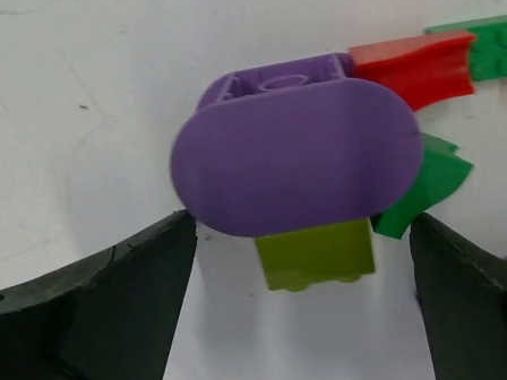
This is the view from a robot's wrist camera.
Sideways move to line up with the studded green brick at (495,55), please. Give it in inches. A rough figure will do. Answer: right: 2 in
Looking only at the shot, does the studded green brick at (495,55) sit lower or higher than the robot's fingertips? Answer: higher
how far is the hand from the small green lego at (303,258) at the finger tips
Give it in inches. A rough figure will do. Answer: 1 in
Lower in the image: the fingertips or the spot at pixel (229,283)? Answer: the spot at pixel (229,283)
